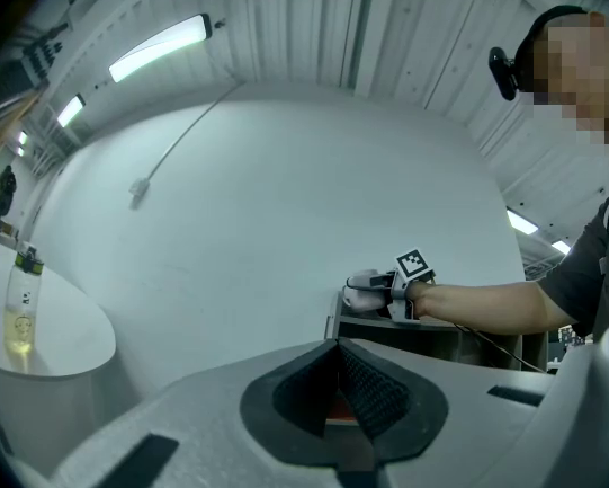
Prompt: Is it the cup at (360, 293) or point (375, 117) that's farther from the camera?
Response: Comparing how far the cup at (360, 293) and point (375, 117) are from the camera, the farther is point (375, 117).

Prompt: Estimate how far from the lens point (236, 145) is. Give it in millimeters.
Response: In camera coordinates, point (236, 145) has a depth of 790 mm.

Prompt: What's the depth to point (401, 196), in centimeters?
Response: The estimated depth of point (401, 196) from the camera is 61.8 cm.

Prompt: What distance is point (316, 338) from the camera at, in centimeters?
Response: Point (316, 338) has a depth from the camera of 43.6 cm.

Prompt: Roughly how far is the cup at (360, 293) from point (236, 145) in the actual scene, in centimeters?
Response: Between the cup at (360, 293) and point (236, 145), the distance is 87.8 cm.

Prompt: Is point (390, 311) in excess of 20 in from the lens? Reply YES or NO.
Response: NO

